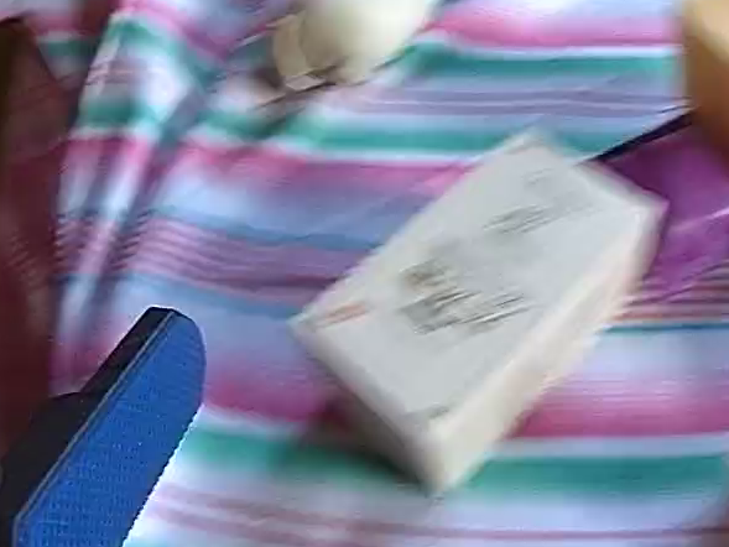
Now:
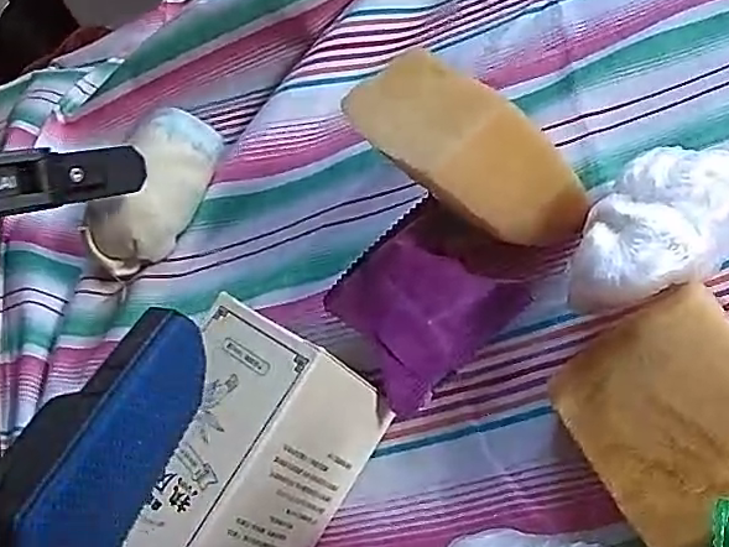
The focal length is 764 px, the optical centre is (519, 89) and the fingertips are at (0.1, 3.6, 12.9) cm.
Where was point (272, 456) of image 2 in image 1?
[583, 298]
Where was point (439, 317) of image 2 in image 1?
[716, 216]
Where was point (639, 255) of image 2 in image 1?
out of view
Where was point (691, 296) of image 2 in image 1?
out of view
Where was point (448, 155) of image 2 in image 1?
out of view
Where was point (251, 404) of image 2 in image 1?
[581, 240]
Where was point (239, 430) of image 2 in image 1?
[565, 261]
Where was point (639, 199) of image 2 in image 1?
out of view
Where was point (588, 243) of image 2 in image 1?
out of view
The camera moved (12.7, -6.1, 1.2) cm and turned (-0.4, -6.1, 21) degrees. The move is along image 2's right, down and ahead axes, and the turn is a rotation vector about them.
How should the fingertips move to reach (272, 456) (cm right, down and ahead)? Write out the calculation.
Same point in image 1: (583, 298)
Lens distortion: too large to triangulate
Depth by eye ≈ 18.8 cm
Right of the camera ≈ -6.9 cm
Down from the camera ≈ 10.3 cm
From the fingertips = (right, down, depth) - fingertips = (-6.9, 10.3, 18.8) - (0.1, 3.6, 12.9) = (-7.0, 6.7, 5.9) cm
Between the fingers? no
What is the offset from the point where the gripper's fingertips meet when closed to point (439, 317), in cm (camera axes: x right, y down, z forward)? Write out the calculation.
Same point in image 1: (716, 216)
Lens distortion: small
With the camera's turn undone = (716, 216) rotated by (0.4, 6.1, -21) degrees = (837, 118)
Disparity in x = 837 - 439 = 398 px
Pixels from centre = 837 - 519 = 318 px
Depth = (focal length × move right - pixels from centre × move ahead) / disparity = (764 × 12.7 - 318 × 1.2) / 398 = (9702.8 - 381.6) / 398 = 9321.2 / 398 = 23.4 cm
Right of the camera ≈ -2.5 cm
Down from the camera ≈ 7.2 cm
From the fingertips = (right, down, depth) - fingertips = (-2.5, 7.2, 23.4) - (0.1, 3.6, 12.9) = (-2.6, 3.6, 10.5) cm
Between the fingers? no
